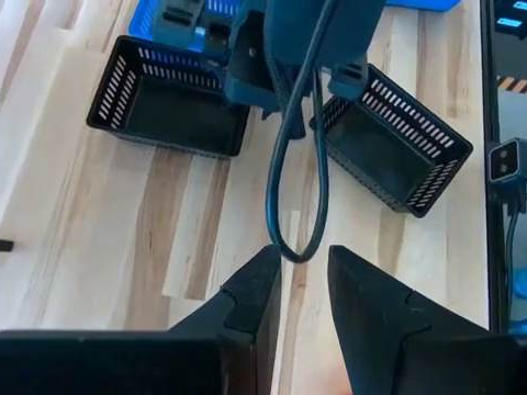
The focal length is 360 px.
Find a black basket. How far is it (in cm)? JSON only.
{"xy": [161, 105], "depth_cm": 42.5}
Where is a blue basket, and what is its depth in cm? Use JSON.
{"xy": [139, 22], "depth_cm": 39.5}
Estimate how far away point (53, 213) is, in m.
0.380
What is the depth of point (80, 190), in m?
0.390
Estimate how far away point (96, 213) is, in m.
0.385
